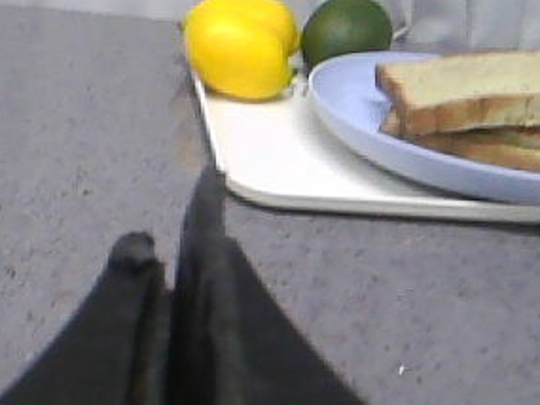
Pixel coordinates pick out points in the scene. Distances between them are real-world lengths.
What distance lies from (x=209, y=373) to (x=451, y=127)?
1.595 feet

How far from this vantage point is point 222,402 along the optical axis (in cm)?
8.2

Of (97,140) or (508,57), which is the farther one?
(508,57)

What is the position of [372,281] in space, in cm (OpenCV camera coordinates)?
(5.0, 3.8, 47.6)

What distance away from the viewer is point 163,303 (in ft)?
0.370

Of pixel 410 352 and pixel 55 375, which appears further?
pixel 410 352

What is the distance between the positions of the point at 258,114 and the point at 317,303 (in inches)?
8.80

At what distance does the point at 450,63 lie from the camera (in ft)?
2.077

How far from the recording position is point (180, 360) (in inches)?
4.19

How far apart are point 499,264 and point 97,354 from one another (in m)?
0.448

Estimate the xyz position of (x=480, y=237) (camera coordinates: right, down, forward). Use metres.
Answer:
(0.116, 0.018, 0.536)

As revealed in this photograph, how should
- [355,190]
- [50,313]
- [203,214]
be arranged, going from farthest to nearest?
[355,190] → [50,313] → [203,214]

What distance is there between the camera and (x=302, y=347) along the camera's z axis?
9.0 centimetres

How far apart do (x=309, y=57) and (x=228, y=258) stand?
0.610m

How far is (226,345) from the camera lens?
8.9 cm

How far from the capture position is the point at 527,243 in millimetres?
540

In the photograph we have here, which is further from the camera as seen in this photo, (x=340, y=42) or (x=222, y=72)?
(x=340, y=42)

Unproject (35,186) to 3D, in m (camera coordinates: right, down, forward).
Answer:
(-0.129, -0.008, 0.506)

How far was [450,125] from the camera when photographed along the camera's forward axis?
0.560 meters

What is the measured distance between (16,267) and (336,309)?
15.1 cm

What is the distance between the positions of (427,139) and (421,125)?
0.64 inches

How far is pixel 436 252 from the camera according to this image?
1.682 feet

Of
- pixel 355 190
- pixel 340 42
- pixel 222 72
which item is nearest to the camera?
pixel 355 190
